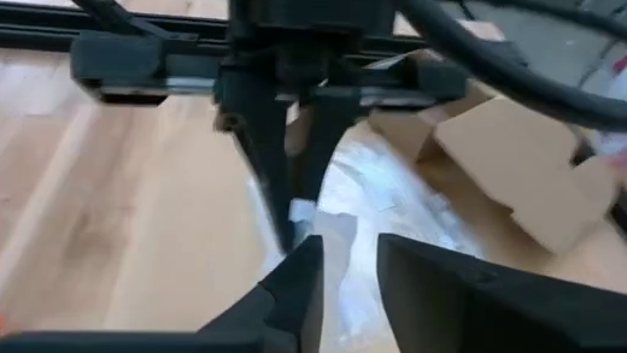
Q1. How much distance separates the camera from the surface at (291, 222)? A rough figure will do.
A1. About 19 cm

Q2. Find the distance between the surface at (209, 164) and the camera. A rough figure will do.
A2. About 37 cm

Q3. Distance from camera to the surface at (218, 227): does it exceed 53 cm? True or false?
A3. False

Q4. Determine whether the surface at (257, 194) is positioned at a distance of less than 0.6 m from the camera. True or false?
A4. True

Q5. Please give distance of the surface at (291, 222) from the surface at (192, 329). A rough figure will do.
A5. About 13 cm

